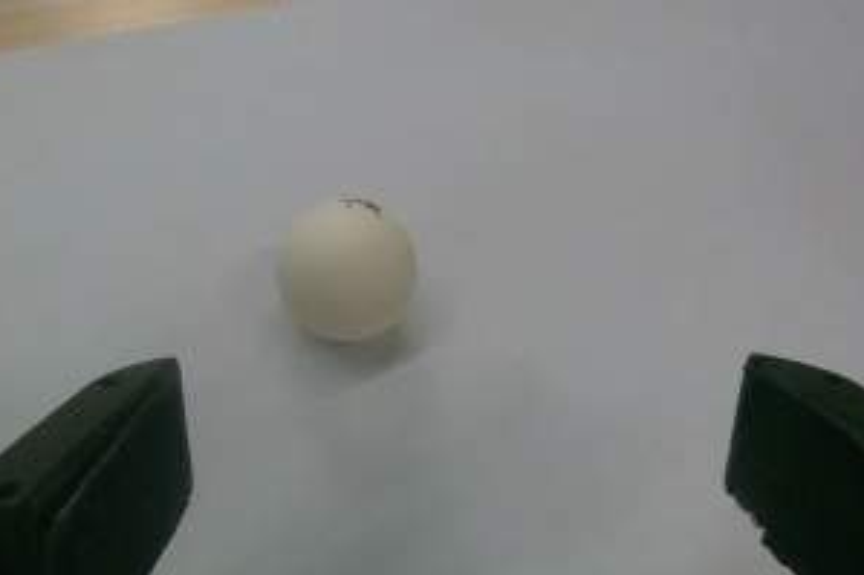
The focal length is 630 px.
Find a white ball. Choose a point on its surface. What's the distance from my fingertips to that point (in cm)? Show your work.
Where the fingertips would meet: at (453, 382), depth ≈ 11.2 cm
White ball: at (348, 264), depth ≈ 16.0 cm
Ahead = object depth − fingertip depth = 16.0 − 11.2 = 4.8 cm
Right of the fingertips ≈ -2.2 cm
Down from the fingertips ≈ -2.7 cm
Distance = √(ahead² + right² + down²) = √(4.8² + (-2.2)² + (-2.7)²) = 5.9 cm
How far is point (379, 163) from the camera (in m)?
0.238
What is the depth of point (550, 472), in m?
0.167
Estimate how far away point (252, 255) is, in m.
0.203
